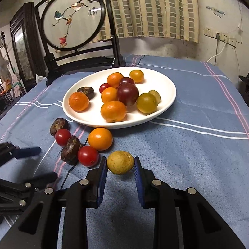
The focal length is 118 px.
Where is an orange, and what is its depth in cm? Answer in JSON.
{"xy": [100, 139], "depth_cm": 16.0}
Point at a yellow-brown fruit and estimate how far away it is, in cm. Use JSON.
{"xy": [120, 162], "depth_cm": 10.8}
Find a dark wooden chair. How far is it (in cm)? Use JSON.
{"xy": [82, 63], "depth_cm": 41.8}
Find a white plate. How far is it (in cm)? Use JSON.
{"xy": [168, 104], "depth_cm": 18.2}
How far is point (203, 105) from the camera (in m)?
0.220
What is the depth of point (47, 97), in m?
0.348
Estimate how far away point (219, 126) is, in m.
0.172
